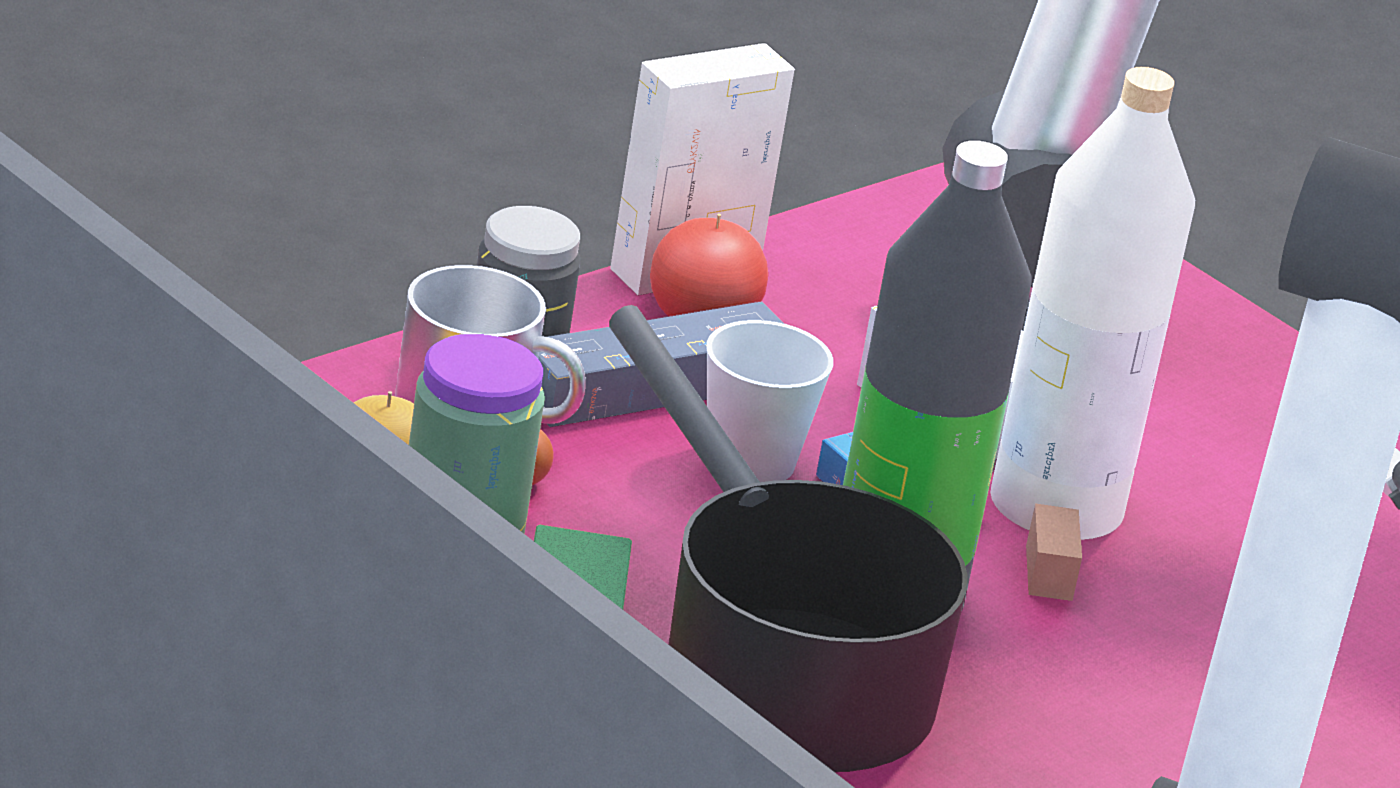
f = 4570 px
Give me the width of the cup located at <766, 391>, please.
Close to 0.07 metres.
In this picture, how far from the camera is the box located at <700, 149>?
Its depth is about 3.07 metres.
What is the Euclidean distance between the pot located at <808, 587> and the box located at <700, 149>?
That's roughly 0.40 metres.
